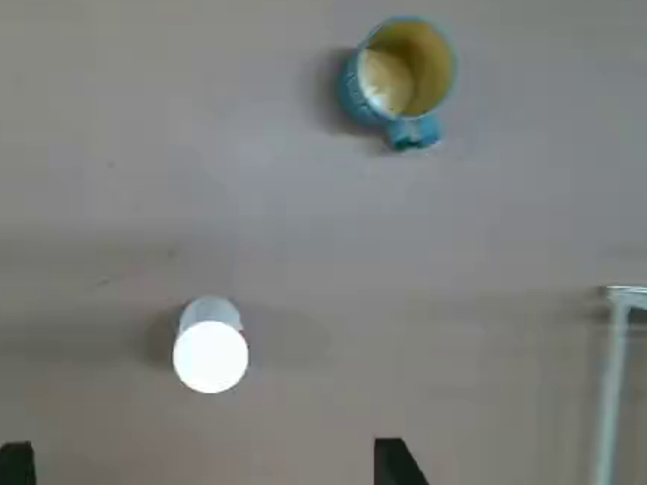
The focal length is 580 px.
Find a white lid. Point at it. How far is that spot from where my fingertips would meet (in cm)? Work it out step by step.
Where the fingertips would meet: pixel (209, 442), depth ≈ 15.6 cm
White lid: pixel (211, 350), depth ≈ 42.8 cm
Ahead = object depth - fingertip depth = 42.8 - 15.6 = 27.2 cm
Right of the fingertips ≈ -1.3 cm
Down from the fingertips ≈ 2.7 cm
Distance = sqrt(ahead^2 + right^2 + down^2) = sqrt(27.2^2 + (-1.3)^2 + 2.7^2) = 27.4 cm
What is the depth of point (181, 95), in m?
0.54
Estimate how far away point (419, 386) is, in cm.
57.2
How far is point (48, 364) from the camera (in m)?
0.55
